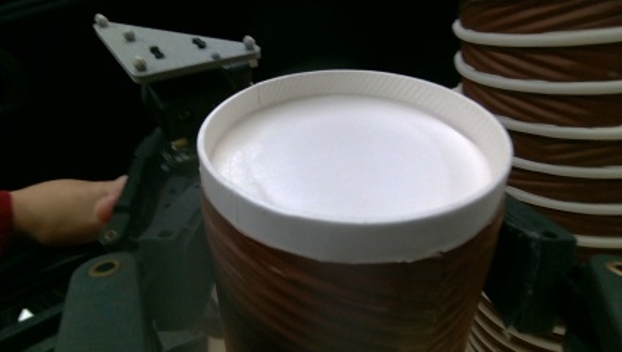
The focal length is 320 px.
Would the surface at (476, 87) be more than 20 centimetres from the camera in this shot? No
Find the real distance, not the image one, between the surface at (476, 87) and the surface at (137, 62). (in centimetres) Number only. 14.7
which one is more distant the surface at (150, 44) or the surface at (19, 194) surface at (19, 194)
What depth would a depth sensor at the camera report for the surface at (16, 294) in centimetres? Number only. 35.5
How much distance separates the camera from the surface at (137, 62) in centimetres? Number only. 14.5
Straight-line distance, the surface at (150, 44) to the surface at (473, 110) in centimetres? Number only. 15.3
